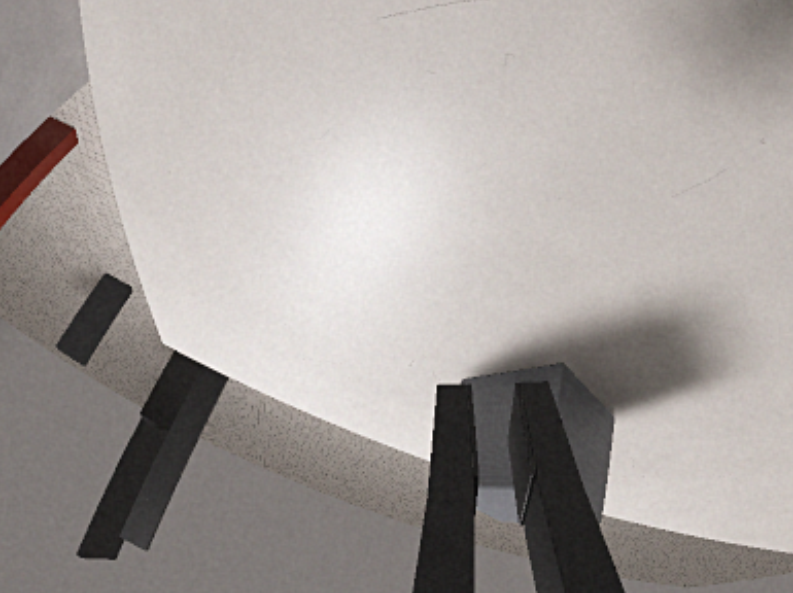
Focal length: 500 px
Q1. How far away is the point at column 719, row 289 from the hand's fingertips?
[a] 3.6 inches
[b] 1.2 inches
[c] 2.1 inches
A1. a

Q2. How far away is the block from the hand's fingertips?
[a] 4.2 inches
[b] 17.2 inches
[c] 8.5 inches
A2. a

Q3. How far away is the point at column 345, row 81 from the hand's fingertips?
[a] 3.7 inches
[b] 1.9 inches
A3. a

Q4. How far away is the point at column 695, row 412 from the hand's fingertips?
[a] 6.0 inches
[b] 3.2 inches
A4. a

